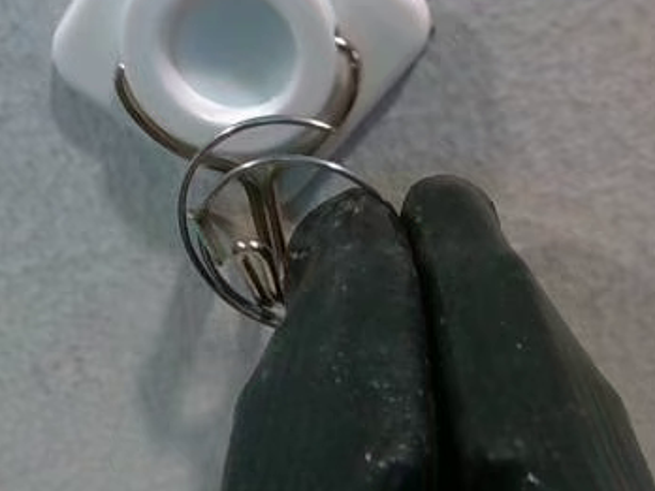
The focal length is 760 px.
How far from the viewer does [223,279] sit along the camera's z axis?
124 millimetres

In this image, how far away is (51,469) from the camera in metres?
0.157

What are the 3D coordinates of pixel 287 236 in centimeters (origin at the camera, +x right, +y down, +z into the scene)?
(-0.6, -0.2, 12.2)

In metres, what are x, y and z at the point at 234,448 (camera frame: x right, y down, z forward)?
(-0.008, 0.016, 0.063)

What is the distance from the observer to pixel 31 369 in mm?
142

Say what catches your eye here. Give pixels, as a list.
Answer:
- key ring (239,230)

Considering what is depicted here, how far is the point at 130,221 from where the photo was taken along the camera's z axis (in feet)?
0.400

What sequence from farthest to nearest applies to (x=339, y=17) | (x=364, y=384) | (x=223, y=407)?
1. (x=223, y=407)
2. (x=339, y=17)
3. (x=364, y=384)

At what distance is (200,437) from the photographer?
147mm

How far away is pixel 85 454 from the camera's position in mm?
153

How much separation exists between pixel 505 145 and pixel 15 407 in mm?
103

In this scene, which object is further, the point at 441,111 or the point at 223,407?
the point at 223,407

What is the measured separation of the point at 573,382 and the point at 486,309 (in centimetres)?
1.1

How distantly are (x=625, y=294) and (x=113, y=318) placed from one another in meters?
0.086

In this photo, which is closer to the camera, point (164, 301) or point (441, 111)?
point (441, 111)

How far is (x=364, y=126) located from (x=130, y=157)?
0.117ft

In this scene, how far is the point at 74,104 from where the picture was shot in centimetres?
11.2

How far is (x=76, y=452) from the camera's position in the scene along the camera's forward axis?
153 millimetres
